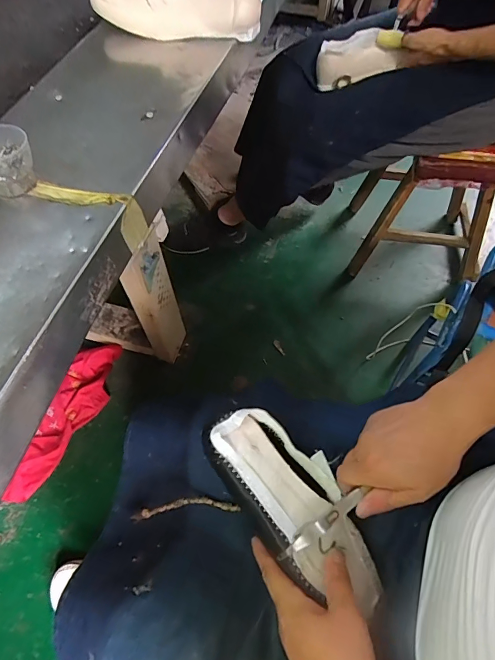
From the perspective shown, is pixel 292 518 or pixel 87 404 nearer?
pixel 292 518

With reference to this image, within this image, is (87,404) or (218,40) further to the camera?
(87,404)

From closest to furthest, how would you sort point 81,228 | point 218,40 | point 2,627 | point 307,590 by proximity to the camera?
1. point 307,590
2. point 81,228
3. point 218,40
4. point 2,627

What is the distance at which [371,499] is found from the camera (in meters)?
0.36

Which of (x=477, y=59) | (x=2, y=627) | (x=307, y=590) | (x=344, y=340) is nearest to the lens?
(x=307, y=590)

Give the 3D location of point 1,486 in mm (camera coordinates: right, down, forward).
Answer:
(-195, 124, 320)

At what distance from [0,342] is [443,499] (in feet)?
1.34

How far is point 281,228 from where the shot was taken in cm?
136.1

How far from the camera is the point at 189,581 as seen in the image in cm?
41.9

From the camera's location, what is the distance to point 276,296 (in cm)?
119.7

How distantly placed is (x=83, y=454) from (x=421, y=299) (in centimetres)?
102.9

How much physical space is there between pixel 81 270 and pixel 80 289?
0.058 ft

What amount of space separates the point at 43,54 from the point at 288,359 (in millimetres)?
821

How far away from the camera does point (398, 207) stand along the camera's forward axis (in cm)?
101.3

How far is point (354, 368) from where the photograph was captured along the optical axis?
3.549 ft

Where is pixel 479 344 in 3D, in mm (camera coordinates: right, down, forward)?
(378, 23, 644)

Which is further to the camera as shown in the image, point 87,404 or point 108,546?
point 87,404

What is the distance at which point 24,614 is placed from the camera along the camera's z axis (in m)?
0.83

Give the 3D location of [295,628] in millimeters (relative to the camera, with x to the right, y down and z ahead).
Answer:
(39, 239, 319)

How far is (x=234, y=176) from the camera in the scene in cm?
128.3

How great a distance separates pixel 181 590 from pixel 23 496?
706 millimetres

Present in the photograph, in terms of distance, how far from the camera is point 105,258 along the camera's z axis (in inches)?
16.23

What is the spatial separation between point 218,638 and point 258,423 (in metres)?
0.20
